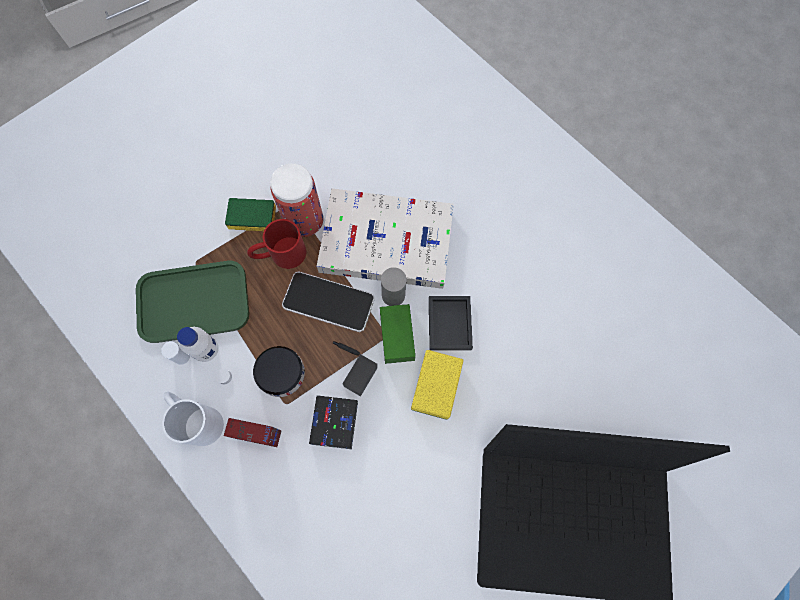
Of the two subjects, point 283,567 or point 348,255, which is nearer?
point 283,567

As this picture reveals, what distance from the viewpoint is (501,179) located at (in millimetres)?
1113

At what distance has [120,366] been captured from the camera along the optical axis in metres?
0.987

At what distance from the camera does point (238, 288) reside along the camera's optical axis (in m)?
1.029

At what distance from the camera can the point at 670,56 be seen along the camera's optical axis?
2170 mm

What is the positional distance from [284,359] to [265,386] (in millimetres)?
55

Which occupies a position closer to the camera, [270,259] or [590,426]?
[590,426]

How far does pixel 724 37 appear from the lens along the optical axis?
2202 mm

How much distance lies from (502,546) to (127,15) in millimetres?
2288

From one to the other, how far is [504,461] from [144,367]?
651 millimetres

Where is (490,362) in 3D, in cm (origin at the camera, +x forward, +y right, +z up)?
(100.0, 16.3, -11.3)

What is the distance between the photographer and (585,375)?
0.996 meters

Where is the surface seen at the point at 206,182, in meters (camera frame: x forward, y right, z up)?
(1.100, -0.383, 0.233)

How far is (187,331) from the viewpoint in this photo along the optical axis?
35.76 inches

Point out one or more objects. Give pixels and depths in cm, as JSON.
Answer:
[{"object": "laptop", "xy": [579, 512], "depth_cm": 91.4}, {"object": "sponge", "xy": [249, 214], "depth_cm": 105.2}]

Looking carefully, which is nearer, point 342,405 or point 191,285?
point 342,405

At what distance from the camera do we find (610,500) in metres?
0.921

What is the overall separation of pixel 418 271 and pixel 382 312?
103mm
